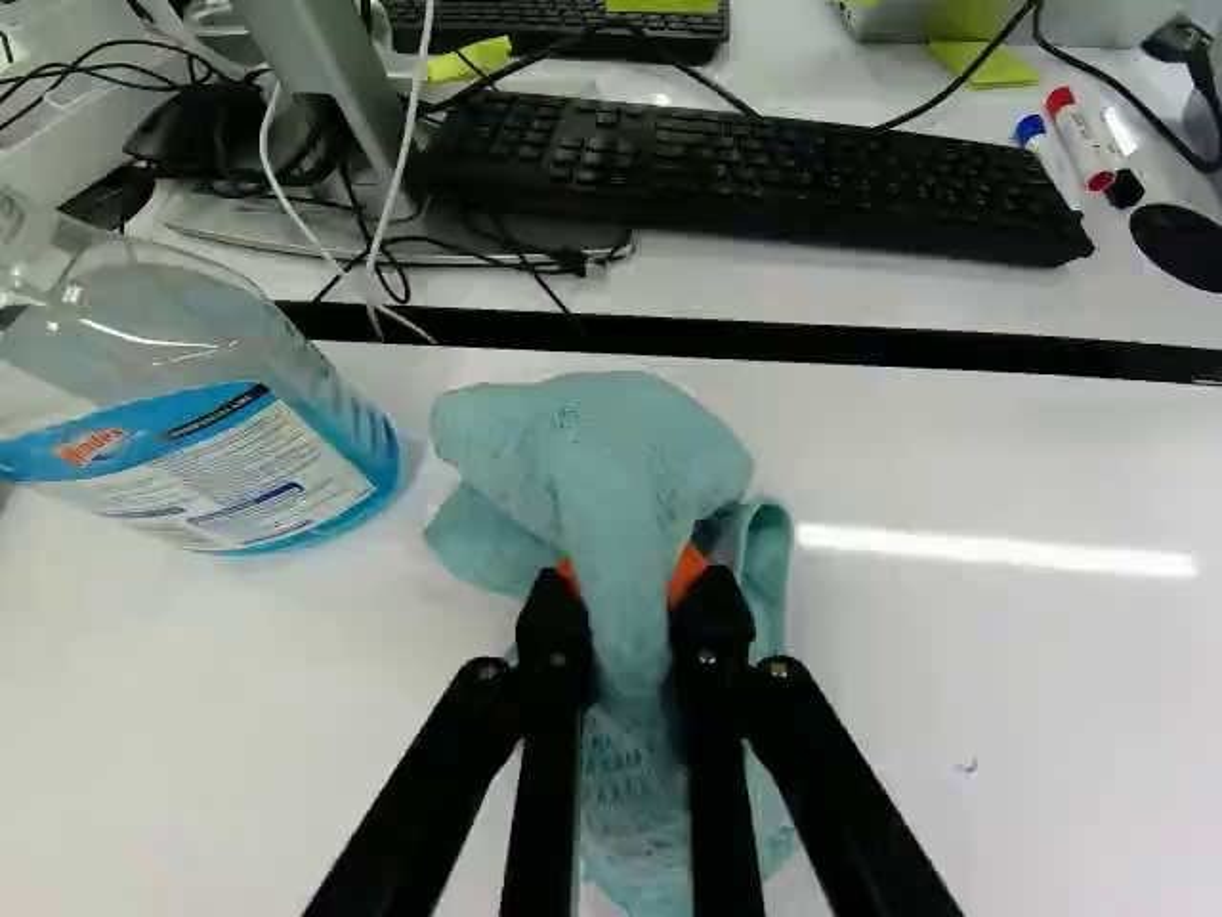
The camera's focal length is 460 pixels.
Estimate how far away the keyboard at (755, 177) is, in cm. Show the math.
True span ≈ 43.8 cm
Edges: (429, 144), (1069, 209)
Span in the image = √((1069 − 429)² + (209 − 144)²) = 643 px
Depth = focal length × true span / span in the image = 460 × 43.8 / 643 = 31.3 cm
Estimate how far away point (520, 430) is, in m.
0.140
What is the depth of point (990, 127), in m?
0.373
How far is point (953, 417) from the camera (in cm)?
26.7
